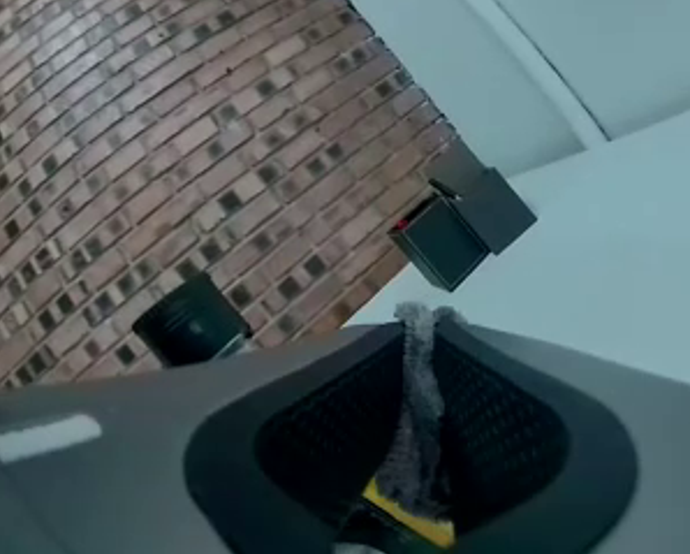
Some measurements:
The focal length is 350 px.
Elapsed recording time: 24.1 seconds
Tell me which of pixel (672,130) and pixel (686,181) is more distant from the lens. pixel (672,130)
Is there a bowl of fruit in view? no, there isn't
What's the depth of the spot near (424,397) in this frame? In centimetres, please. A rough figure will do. 11
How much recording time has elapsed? 24.1 seconds
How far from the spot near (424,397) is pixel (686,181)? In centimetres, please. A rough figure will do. 32
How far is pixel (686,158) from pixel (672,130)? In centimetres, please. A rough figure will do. 9
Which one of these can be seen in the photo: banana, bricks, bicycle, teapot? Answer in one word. bricks
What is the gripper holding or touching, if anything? a fuzzy grey item with a yellow part
